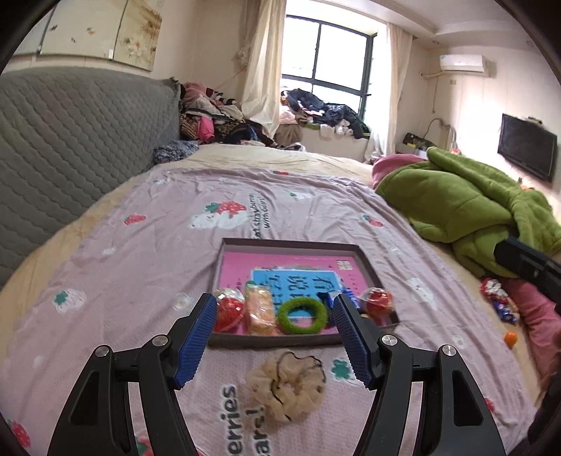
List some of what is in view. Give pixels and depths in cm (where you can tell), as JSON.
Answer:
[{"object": "orange snack pack", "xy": [260, 311], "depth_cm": 29.7}, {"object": "grey quilted headboard", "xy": [70, 140]}, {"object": "shallow dark tray", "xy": [291, 244], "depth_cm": 45.7}, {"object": "beige scrunchie", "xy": [286, 384], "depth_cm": 19.7}, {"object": "green blanket", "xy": [466, 207]}, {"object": "green ring", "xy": [302, 316]}]

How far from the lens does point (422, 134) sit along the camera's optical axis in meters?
2.448

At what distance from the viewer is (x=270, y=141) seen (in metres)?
2.108

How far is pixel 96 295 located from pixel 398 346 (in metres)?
0.421

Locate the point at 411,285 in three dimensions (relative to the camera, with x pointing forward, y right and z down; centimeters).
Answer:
(40.6, 29.7, 9.8)

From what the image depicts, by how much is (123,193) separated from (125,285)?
0.475 m

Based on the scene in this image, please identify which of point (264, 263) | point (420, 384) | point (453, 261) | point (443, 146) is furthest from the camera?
point (443, 146)

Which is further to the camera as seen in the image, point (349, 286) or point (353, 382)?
point (349, 286)

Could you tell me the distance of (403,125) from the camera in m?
2.406

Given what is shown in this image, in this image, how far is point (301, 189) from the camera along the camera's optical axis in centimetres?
77.1

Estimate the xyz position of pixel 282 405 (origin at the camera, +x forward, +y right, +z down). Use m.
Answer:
(0.157, 0.005, 0.152)

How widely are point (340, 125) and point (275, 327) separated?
9.416 feet

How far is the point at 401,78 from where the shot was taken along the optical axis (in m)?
1.939

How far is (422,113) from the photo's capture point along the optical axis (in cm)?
224.9

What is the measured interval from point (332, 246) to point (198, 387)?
379 mm

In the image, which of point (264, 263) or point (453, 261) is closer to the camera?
point (264, 263)

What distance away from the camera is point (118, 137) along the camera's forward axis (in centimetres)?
70.0

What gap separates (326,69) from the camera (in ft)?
8.382
